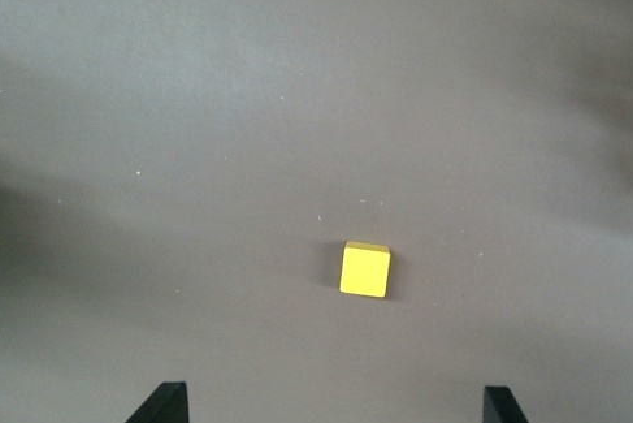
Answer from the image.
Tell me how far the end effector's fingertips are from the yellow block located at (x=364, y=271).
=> Distance is 14.6 inches.
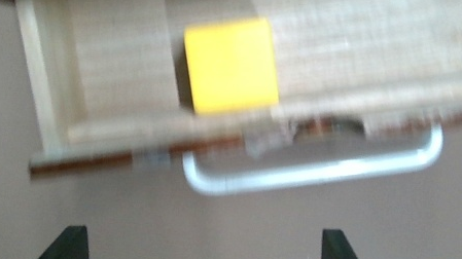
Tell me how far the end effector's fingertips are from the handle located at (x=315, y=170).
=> Distance is 4.4 inches.
